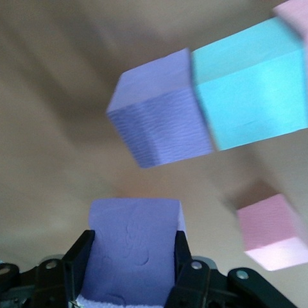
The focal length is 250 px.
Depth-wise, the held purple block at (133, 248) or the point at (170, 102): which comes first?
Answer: held purple block at (133, 248)
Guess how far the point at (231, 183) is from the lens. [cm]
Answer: 30.0
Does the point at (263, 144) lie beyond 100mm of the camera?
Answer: Yes
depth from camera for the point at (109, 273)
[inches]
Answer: 5.1
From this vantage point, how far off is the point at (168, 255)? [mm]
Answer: 131
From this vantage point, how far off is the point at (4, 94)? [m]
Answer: 0.237
